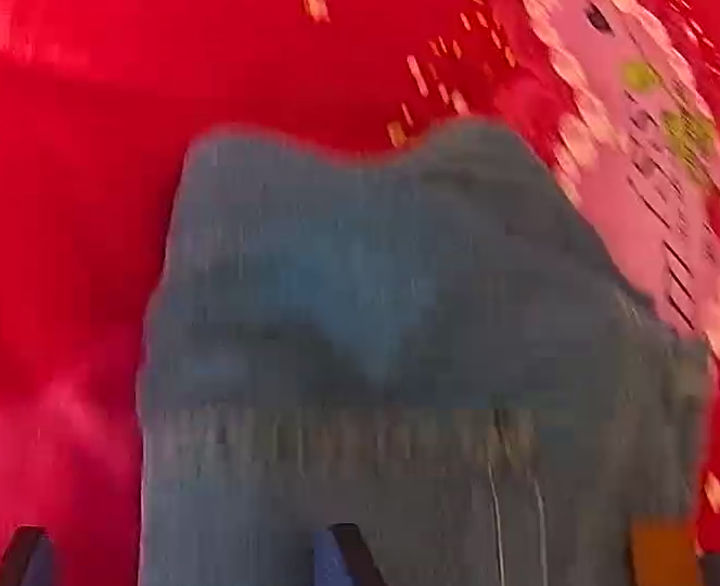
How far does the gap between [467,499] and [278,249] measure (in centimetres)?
6.8

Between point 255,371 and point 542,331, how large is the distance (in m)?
0.074

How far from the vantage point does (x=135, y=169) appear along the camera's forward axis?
145mm

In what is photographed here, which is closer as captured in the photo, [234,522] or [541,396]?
[234,522]

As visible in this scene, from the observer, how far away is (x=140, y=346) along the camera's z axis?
0.135 meters

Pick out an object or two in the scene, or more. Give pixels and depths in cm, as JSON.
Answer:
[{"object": "jeans", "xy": [394, 410], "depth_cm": 14.0}]

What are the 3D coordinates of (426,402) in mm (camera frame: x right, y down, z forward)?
(15, 23, 144)

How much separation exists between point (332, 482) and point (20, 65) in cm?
11.8

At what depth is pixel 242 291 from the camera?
0.430 feet

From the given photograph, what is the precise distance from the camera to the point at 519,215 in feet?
0.573

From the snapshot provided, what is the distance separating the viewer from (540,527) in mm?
150

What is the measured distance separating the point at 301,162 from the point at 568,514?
0.106 metres

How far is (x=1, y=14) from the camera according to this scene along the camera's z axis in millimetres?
137

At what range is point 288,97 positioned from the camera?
0.564 feet

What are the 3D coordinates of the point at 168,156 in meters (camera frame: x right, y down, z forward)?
(-0.044, -0.032, 0.150)

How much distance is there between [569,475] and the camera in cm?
15.9
